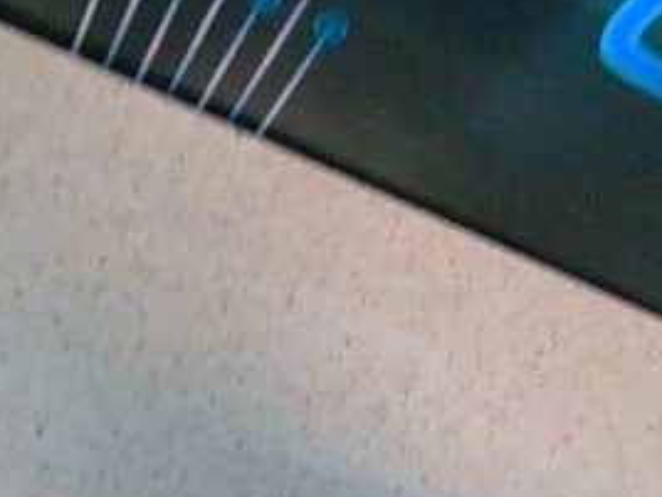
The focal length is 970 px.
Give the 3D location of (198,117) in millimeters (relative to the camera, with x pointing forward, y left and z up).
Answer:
(533, 73, 71)

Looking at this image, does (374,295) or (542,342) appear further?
(542,342)

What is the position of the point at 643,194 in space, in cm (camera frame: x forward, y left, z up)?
(55.2, -17.7, 3.0)

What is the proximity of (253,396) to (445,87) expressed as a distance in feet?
0.62

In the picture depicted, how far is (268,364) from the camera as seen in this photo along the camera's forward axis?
47.4 centimetres

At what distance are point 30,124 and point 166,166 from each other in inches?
2.81

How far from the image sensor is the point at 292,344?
0.49 m

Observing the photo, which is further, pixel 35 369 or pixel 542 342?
pixel 542 342

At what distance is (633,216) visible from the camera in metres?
0.57

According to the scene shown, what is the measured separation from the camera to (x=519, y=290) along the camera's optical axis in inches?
22.99

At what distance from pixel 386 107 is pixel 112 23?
0.493ft

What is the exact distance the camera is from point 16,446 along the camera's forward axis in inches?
15.57

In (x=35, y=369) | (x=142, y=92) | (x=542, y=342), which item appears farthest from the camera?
(x=542, y=342)

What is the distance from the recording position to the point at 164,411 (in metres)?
0.43

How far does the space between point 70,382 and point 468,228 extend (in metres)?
0.27

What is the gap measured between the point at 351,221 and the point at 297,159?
4.7 cm

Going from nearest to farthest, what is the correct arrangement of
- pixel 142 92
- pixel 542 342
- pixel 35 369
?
pixel 35 369 < pixel 142 92 < pixel 542 342

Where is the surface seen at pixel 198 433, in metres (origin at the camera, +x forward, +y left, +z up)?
(0.437, 0.061, -0.086)

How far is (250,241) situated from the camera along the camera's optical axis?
507mm

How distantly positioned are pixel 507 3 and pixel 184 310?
0.21 metres

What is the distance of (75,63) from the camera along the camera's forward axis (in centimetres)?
51.1

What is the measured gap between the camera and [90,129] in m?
0.49
